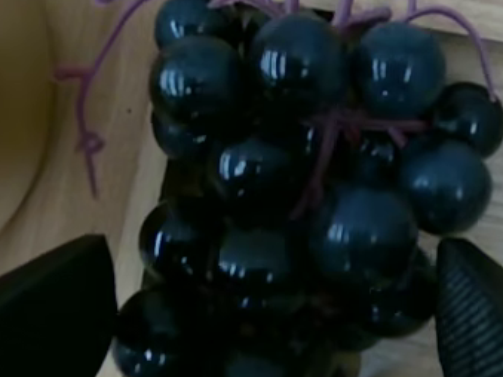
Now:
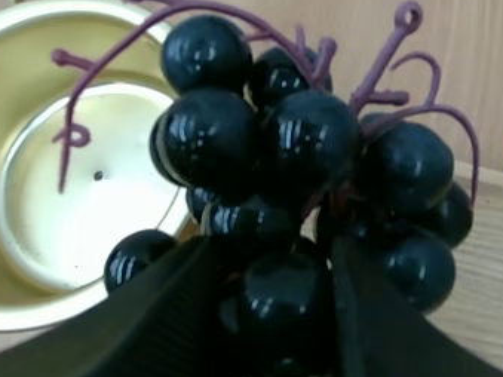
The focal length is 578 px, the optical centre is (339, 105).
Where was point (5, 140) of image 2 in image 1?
out of view
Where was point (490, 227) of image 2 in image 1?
out of view
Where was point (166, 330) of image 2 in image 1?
on the gripper
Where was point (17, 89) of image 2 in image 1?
out of view
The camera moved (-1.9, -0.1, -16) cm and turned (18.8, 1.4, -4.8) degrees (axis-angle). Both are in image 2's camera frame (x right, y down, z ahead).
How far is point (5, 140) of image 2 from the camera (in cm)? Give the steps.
In image 1: out of view, so can't triangulate
Depth ≈ 33.2 cm
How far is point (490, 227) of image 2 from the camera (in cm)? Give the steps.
In image 1: out of view, so can't triangulate
Depth ≈ 29.9 cm
